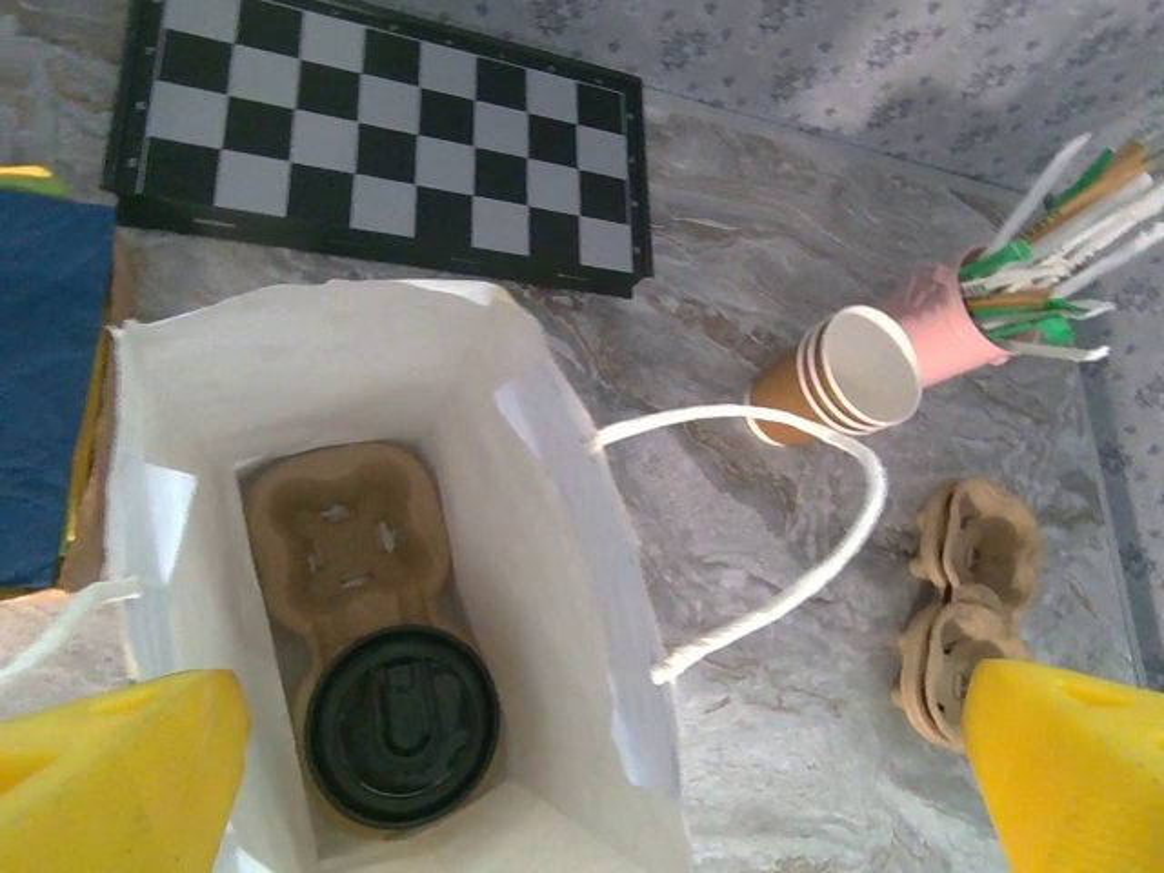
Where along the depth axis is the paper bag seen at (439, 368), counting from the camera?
31.4 centimetres

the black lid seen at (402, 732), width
8.7 centimetres

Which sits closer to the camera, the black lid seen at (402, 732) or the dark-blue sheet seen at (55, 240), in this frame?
The black lid

